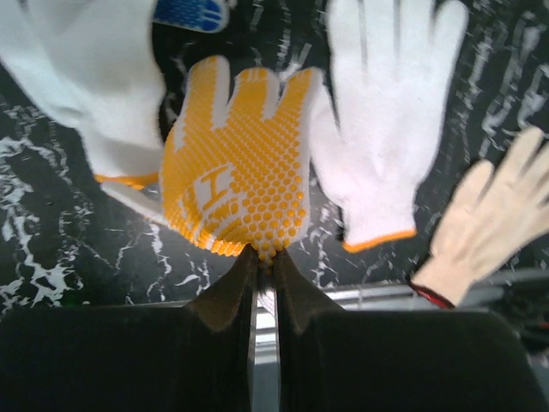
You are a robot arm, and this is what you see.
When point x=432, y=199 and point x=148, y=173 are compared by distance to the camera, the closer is point x=148, y=173.
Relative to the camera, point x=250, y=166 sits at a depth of 14.3 cm.
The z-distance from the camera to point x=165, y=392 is 2.9 cm.
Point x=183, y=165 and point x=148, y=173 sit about 9.7 cm from each other.
